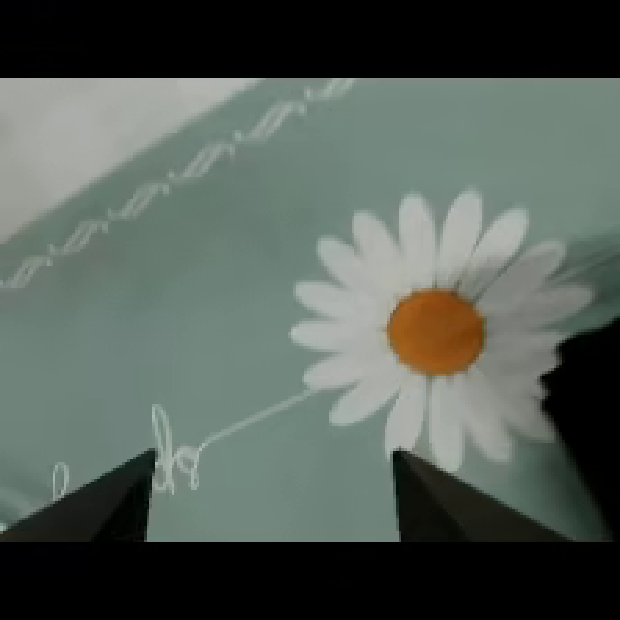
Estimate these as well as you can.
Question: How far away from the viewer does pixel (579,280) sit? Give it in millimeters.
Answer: I'd estimate 252 mm.

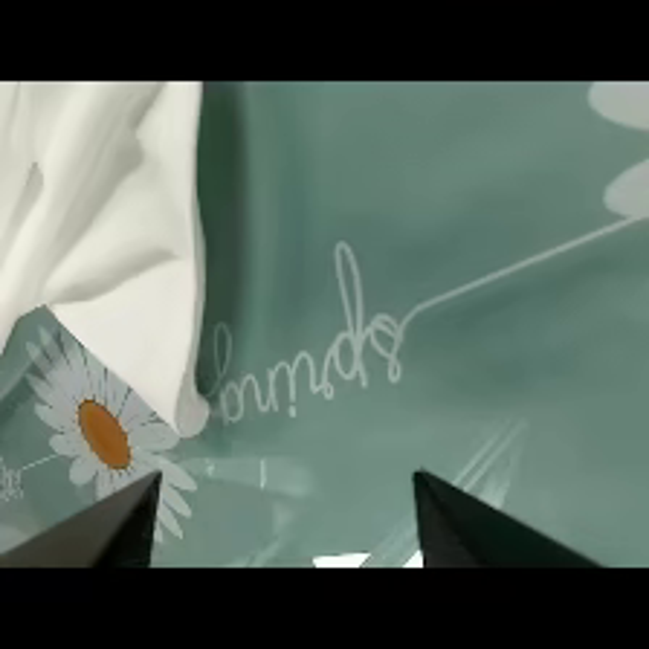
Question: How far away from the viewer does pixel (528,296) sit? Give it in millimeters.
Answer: I'd estimate 166 mm.

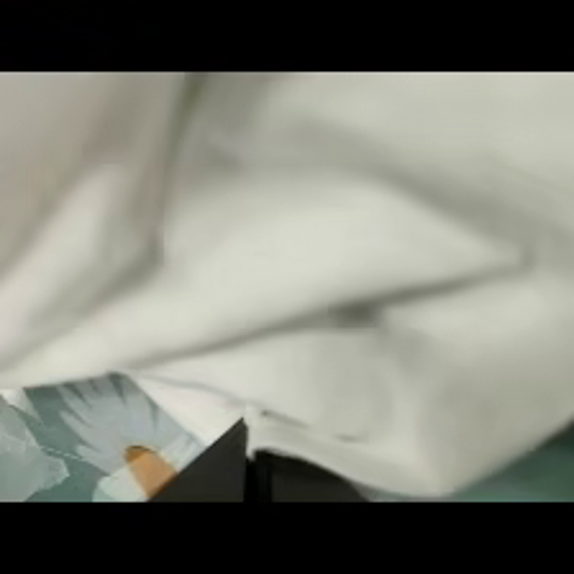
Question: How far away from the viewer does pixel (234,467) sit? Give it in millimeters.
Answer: I'd estimate 151 mm.

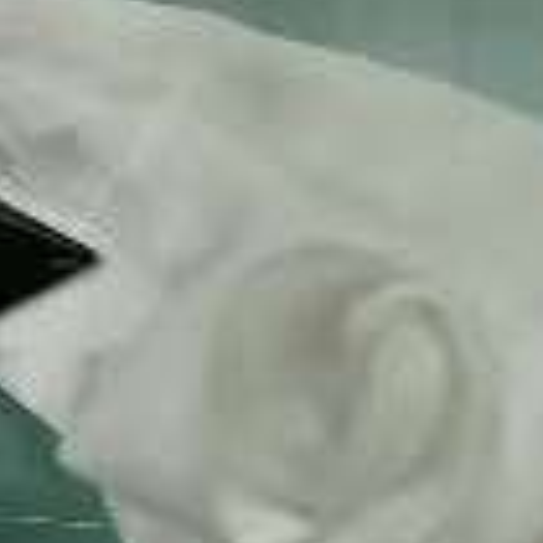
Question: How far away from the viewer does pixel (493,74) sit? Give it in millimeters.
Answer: I'd estimate 397 mm.

